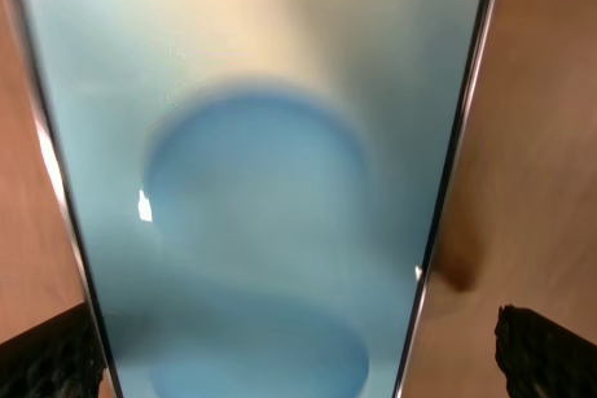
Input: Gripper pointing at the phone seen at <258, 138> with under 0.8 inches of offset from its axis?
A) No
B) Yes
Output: A
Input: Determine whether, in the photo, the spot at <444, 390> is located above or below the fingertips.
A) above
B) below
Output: B
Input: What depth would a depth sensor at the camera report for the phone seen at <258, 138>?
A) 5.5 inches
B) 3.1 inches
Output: B
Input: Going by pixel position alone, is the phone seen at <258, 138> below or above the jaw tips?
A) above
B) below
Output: A
